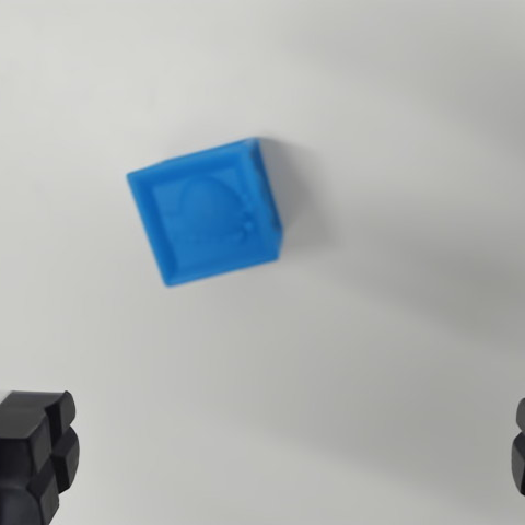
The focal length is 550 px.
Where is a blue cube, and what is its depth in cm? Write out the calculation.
Pixel: (205, 202)
Opposite edges: (192, 154), (223, 272)
Apparent size = √((223 − 192)² + (272 − 154)²) = 122 px
Physical size ≈ 5.4 cm
Distance from the camera = focal length × physical size ÷ apparent size = 550 × 5.4 ÷ 122 = 24.3 cm
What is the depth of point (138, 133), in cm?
28.8
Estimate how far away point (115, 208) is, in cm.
29.8
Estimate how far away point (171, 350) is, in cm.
31.8
